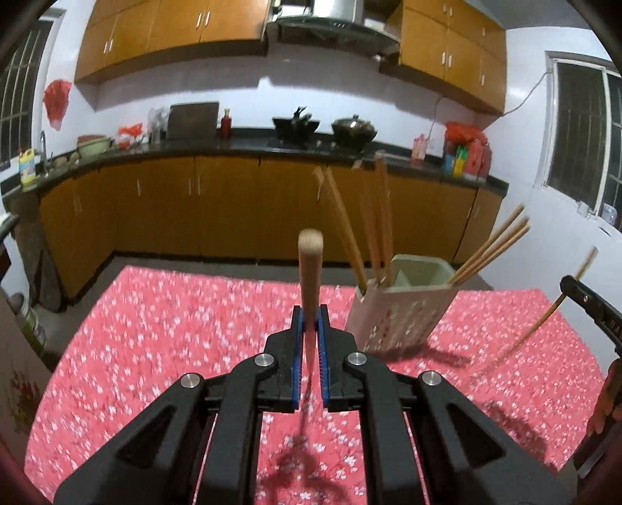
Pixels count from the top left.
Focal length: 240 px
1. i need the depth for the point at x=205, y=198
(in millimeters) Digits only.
1283
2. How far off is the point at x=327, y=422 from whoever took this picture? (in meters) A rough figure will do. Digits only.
0.23
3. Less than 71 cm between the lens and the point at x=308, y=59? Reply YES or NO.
NO
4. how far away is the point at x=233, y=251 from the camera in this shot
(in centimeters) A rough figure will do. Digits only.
148
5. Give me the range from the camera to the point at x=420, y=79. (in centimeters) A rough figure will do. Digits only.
136
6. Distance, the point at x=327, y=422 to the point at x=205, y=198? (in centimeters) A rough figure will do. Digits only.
133
